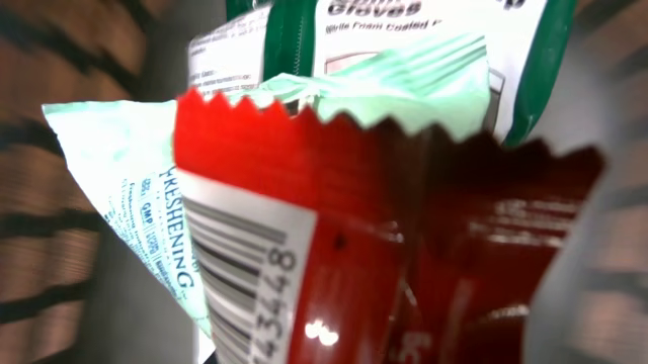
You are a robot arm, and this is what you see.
- How far into the scene is point (624, 210), counting from the camera in millimeters?
- about 132 millimetres
- From this vantage point, how far off is point (606, 242) in millimeters?
- about 136 millimetres
- Where along the depth axis is point (621, 42), counting from the camera in millimeters?
- about 130 millimetres
- What distance separates point (45, 264) from point (104, 88) in millimeters?
- about 84 millimetres
- How far from the camera would you say point (45, 264) is in millimeters?
- about 147 millimetres
- Estimate the distance between the camera and point (104, 88). Report lengths in millimeters.
- about 151 millimetres
- please estimate depth for point (23, 270)
Report lengths in millimeters.
- about 138 millimetres
